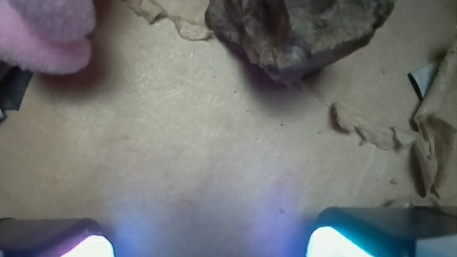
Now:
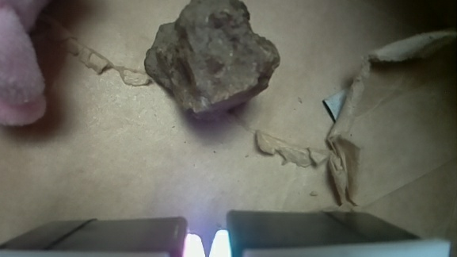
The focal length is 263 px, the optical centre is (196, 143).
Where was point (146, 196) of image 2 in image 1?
[199, 171]
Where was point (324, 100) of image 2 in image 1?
[410, 73]
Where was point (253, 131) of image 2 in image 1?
[329, 103]
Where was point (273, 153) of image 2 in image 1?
[351, 131]
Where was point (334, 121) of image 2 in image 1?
[421, 99]
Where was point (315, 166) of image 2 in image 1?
[398, 149]
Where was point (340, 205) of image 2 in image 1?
[423, 196]
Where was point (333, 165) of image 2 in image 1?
[421, 149]
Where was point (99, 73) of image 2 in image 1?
[151, 22]
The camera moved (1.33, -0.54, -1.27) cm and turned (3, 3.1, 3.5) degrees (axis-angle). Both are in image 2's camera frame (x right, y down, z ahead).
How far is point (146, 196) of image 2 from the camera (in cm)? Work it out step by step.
Same point in image 1: (199, 171)
Lens distortion: small
With the camera's turn undone = (199, 171) rotated by (-3, -3.1, -3.5) degrees = (187, 185)
Disparity in x = 187 - 146 = 41 px
Pixels from centre = 187 - 196 = -9 px
Depth = (focal length × move right - pixels from centre × move ahead) / disparity = (263 × 1.33 - (-9) × (-1.27)) / 41 = (349.79 - 11.43) / 41 = 338.36 / 41 = 8.3 cm
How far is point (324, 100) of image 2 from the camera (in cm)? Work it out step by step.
Same point in image 1: (410, 73)
Lens distortion: too large to triangulate
Depth ≈ 8.7 cm
